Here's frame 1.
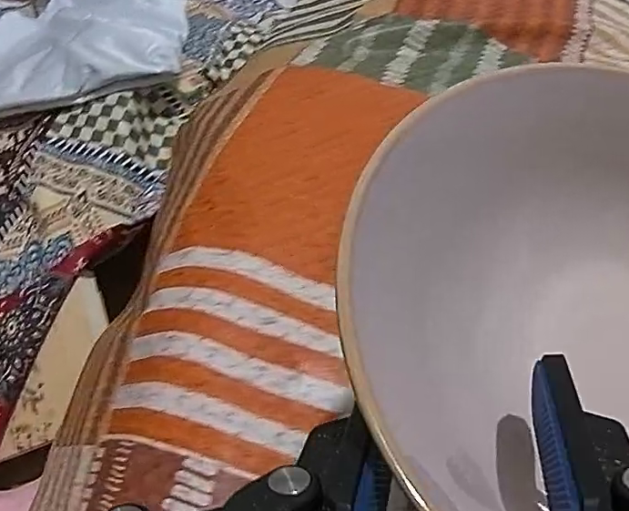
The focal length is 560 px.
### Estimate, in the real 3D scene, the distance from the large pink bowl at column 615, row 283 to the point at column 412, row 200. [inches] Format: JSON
{"answer_in": 3.0}

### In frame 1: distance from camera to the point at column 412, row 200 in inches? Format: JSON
{"answer_in": 5.0}

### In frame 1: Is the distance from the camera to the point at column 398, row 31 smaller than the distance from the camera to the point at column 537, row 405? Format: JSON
{"answer": false}

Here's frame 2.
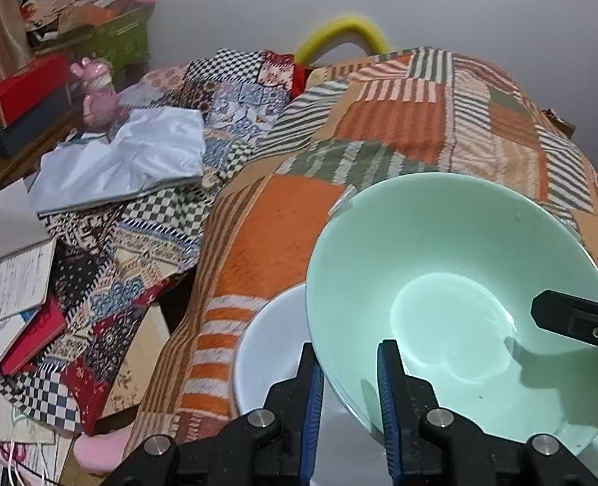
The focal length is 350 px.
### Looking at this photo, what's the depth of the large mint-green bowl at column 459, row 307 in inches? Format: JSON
{"answer_in": 6.5}

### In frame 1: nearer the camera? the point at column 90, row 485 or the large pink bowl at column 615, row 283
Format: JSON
{"answer": "large pink bowl at column 615, row 283"}

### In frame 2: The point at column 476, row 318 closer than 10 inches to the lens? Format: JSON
{"answer": true}

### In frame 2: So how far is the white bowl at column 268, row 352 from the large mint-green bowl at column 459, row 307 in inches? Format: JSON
{"answer_in": 4.2}

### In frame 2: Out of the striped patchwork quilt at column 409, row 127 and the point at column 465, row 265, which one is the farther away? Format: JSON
{"answer": "striped patchwork quilt at column 409, row 127"}

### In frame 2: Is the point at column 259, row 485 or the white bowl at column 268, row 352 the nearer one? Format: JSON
{"answer": "point at column 259, row 485"}

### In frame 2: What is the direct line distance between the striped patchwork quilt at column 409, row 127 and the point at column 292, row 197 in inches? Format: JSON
{"answer_in": 10.1}

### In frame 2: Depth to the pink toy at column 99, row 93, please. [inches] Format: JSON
{"answer_in": 30.0}

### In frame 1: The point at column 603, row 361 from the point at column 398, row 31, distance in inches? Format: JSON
{"answer_in": 14.2}

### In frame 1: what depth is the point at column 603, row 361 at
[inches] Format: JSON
{"answer_in": 5.6}

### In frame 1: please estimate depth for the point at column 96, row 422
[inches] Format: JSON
{"answer_in": 9.9}

